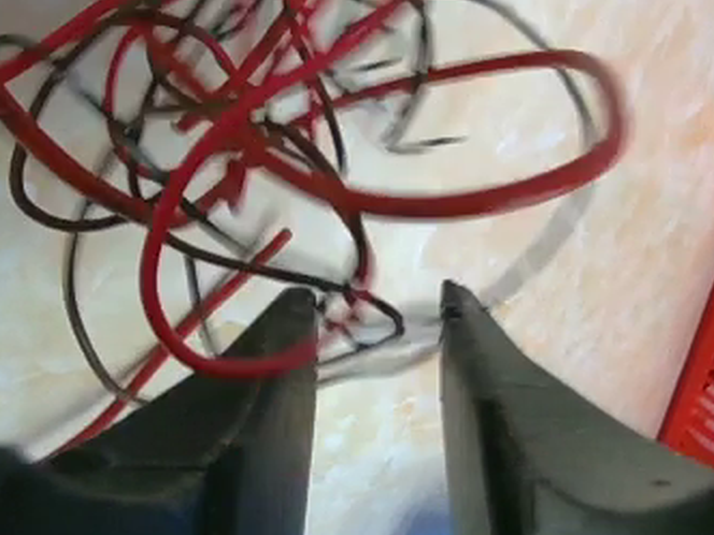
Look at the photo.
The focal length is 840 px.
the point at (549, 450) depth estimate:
0.079 m.
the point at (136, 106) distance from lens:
0.170 m.
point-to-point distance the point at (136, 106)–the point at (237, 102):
0.024 m.
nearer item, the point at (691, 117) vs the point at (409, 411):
The point at (409, 411).
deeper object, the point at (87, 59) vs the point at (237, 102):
The point at (237, 102).
